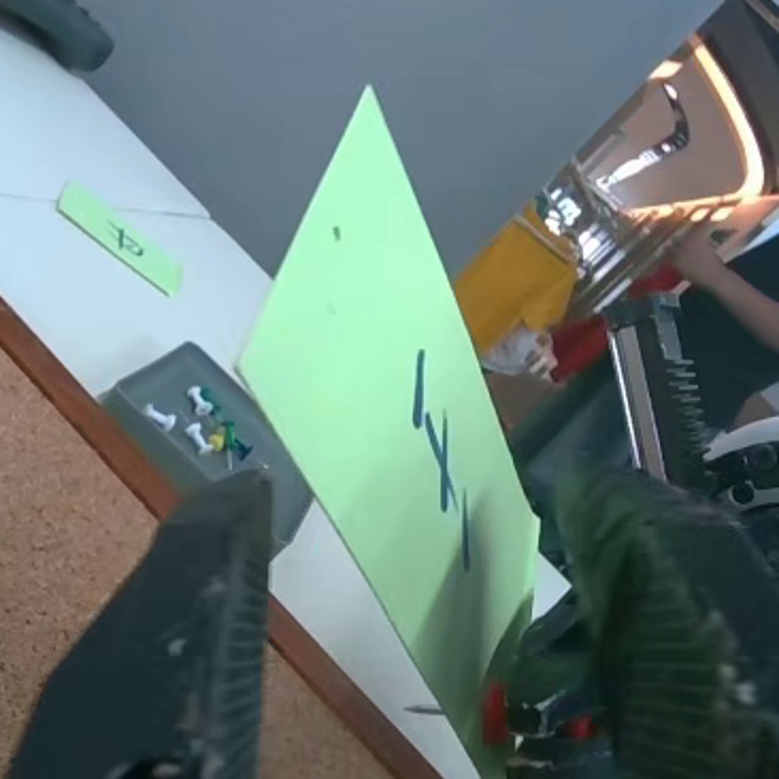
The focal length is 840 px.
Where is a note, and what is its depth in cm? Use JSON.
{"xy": [77, 205], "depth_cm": 44.4}
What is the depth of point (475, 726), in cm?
11.7
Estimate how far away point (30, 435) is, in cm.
25.1
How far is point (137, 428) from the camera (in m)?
0.321
